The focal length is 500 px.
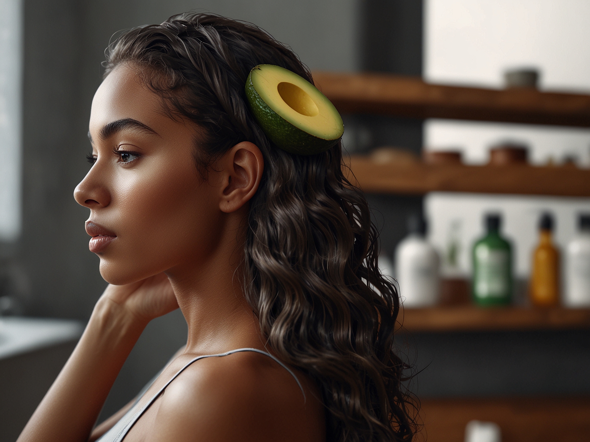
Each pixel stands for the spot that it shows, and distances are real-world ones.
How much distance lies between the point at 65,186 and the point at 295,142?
132cm

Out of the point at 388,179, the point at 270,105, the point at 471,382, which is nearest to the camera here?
the point at 270,105

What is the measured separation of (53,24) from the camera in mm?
1628

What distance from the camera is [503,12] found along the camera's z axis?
5.58 ft

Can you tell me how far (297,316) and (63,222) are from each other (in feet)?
4.39

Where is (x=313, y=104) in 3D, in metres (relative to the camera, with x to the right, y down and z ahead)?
(0.02, -0.13, 0.56)

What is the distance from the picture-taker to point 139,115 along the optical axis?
541 millimetres

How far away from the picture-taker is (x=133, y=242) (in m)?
0.55

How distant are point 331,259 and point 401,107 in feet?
3.62

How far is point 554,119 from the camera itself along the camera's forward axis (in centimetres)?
168

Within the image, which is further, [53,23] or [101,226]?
[53,23]

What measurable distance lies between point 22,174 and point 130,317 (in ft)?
3.44

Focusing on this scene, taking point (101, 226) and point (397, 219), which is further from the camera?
point (397, 219)

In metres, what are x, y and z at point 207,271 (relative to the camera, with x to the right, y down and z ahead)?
(-0.10, 0.06, 0.60)

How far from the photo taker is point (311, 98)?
56cm

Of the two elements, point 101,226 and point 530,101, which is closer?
point 101,226

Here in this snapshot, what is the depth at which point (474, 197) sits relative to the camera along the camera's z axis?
5.62ft

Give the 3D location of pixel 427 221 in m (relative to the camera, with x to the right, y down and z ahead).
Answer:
(0.40, 0.00, 1.49)

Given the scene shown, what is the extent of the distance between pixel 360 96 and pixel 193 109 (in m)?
1.00

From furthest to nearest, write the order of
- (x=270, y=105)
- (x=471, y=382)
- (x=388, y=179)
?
1. (x=471, y=382)
2. (x=388, y=179)
3. (x=270, y=105)

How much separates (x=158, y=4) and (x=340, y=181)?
1358mm

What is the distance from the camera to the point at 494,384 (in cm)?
176

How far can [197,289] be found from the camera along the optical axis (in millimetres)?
608
